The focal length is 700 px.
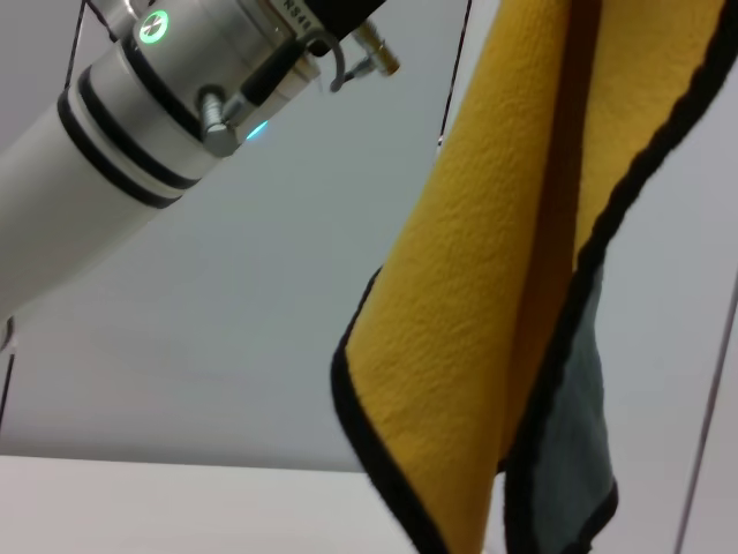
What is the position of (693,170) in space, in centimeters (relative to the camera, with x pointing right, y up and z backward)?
(24.5, 8.4, -54.5)

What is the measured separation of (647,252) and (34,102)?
1.703 ft

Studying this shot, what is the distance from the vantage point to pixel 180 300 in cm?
67.1

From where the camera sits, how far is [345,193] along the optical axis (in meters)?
0.728

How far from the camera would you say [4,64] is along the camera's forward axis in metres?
0.573

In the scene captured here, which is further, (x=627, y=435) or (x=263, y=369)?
(x=263, y=369)

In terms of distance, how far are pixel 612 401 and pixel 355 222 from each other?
31.6 cm

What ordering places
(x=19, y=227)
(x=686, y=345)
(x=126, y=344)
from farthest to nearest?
(x=126, y=344), (x=686, y=345), (x=19, y=227)

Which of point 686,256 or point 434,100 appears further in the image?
point 434,100

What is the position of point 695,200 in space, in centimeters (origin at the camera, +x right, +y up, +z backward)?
(24.4, 6.0, -54.0)

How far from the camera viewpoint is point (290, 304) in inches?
28.51

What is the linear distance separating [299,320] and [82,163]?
20.70 inches

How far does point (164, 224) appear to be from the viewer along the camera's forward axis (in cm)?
65.1

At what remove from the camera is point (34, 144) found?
0.218 m

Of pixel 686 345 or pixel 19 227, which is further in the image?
pixel 686 345

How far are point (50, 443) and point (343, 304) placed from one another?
0.309 m

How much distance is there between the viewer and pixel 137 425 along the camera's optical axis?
67.4 cm

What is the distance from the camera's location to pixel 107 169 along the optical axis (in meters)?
0.213

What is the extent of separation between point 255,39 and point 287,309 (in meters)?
0.536

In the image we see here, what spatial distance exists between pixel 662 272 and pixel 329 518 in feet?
1.214

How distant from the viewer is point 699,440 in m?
0.518

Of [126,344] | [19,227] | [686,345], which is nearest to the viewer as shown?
[19,227]

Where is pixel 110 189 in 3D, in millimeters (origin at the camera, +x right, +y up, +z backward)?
(-82, 27, -217)
